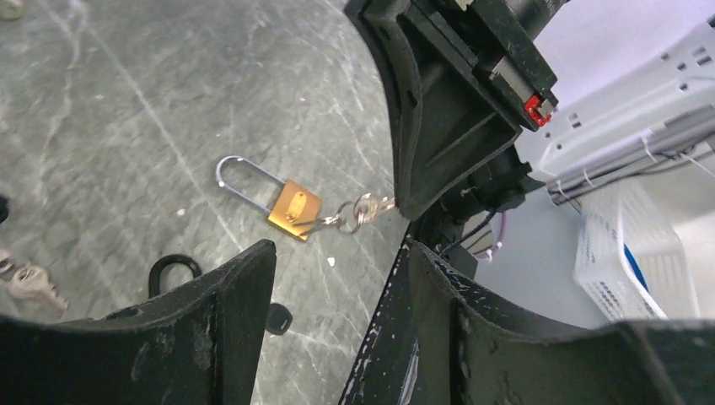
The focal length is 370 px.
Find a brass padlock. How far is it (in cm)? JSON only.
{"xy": [296, 207], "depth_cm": 38.9}
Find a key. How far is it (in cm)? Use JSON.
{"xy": [30, 286], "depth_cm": 25.5}
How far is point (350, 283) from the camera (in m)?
0.41
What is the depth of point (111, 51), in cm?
35.9
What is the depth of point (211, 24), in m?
0.44
